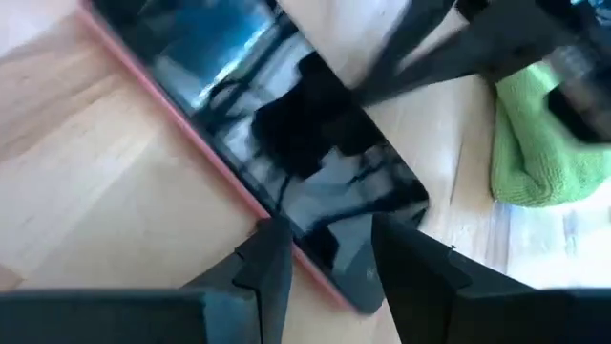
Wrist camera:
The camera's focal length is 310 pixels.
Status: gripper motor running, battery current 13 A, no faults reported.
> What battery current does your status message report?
13 A
> How deep is the phone near column 277, row 152 relative to the fingertips, in the gripper's pointing direction? Measure in millimetres. Tell me briefly.
Close to 14 millimeters.
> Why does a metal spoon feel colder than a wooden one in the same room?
Metal conducts heat away from your hand faster than wood does.
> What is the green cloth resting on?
The green cloth is resting on a light wooden surface.
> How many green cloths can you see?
There is one green cloth.
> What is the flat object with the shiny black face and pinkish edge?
It looks like a phone lying with its glossy side up.
